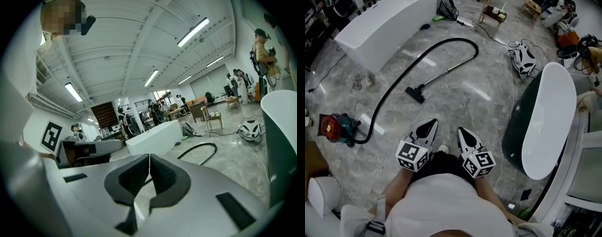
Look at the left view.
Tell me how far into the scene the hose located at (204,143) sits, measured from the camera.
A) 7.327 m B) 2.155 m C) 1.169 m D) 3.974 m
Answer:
C
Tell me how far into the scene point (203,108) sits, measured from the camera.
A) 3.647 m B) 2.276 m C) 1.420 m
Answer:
C
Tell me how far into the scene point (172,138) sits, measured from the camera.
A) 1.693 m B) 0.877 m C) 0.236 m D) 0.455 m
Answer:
A
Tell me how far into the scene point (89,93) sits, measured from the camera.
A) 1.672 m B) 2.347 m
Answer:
B
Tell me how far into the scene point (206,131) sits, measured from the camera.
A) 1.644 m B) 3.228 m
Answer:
A
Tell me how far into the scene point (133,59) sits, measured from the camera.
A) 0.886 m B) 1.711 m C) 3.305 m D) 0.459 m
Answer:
B
